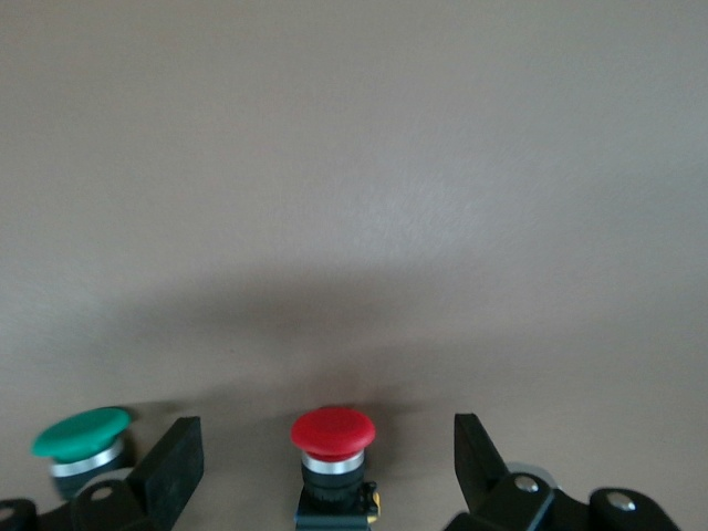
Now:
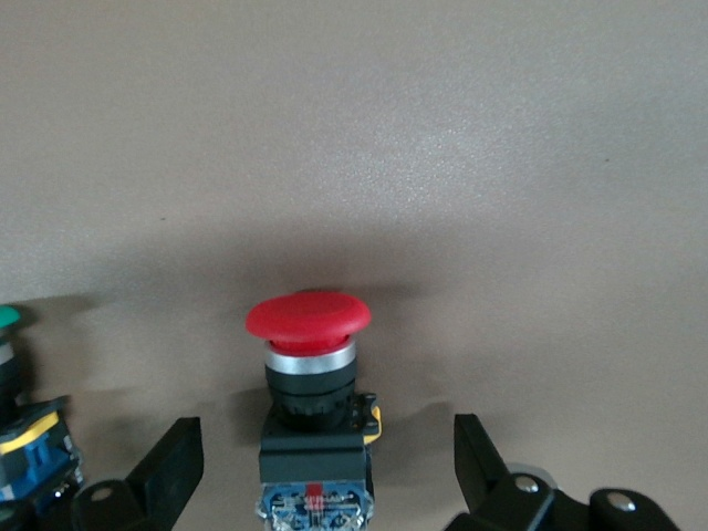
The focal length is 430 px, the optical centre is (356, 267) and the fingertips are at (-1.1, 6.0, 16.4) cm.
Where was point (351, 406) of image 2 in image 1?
[359, 493]
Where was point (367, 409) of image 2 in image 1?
[370, 496]
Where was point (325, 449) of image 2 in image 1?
[341, 526]
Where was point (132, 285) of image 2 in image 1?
[206, 396]
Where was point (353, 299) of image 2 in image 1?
[364, 417]
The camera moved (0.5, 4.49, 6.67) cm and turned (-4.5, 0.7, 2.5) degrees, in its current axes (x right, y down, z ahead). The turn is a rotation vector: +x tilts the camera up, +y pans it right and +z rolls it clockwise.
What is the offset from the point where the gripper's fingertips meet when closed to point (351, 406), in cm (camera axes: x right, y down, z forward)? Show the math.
Match in image 1: (359, 493)
Lens distortion: small
Corrected for the turn = (359, 493) rotated by (4.5, -0.7, -2.5) degrees = (363, 451)
Shift in y = 451 - 406 = 45 px
Pixels from centre = 451 - 267 = 184 px
Depth = (focal length · move down - pixels from centre · move ahead) / shift = (430 · 4.49 - 184 · 6.67) / 45 = (1930.7 - 1227.28) / 45 = 703.42 / 45 = 15.6 cm
Right of the camera = (x - centre x) · depth / focal length = (351 - 356) · 15.6 / 430 = -0.2 cm
Down from the camera = (y - centre y) · depth / focal length = (406 - 267) · 15.6 / 430 = 5.0 cm
Offset = (right, down, depth) - fingertips = (-0.2, 5.0, 15.6) - (-1.1, 6.0, 16.4) = (0.9, -1.0, -0.8) cm
Between the fingers? yes
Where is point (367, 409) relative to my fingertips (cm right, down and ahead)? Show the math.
Match in image 1: (370, 496)
Lens distortion: small
Corrected for the turn = (370, 496) rotated by (4.5, -0.7, -2.5) degrees = (373, 454)
Shift in y = 454 - 409 = 45 px
Pixels from centre = 454 - 267 = 187 px
Depth = (focal length · move down - pixels from centre · move ahead) / shift = (430 · 4.49 - 187 · 6.67) / 45 = (1930.7 - 1247.29) / 45 = 683.41 / 45 = 15.2 cm
Right of the camera = (x - centre x) · depth / focal length = (367 - 356) · 15.2 / 430 = 0.4 cm
Down from the camera = (y - centre y) · depth / focal length = (409 - 267) · 15.2 / 430 = 5.0 cm
Offset = (right, down, depth) - fingertips = (0.4, 5.0, 15.2) - (-1.1, 6.0, 16.4) = (1.5, -1.0, -1.2) cm
Between the fingers? maybe
